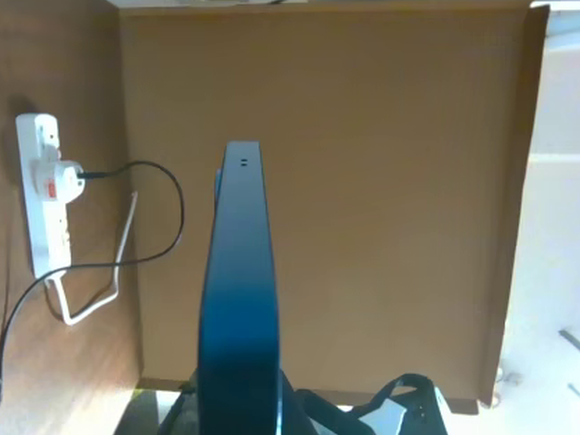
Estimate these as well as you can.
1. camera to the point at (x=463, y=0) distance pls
about 34.7 inches
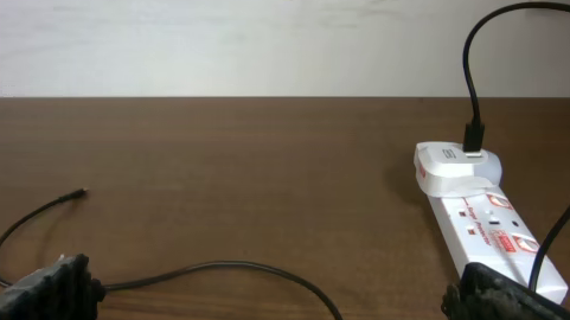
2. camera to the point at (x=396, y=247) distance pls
about 13.5 inches
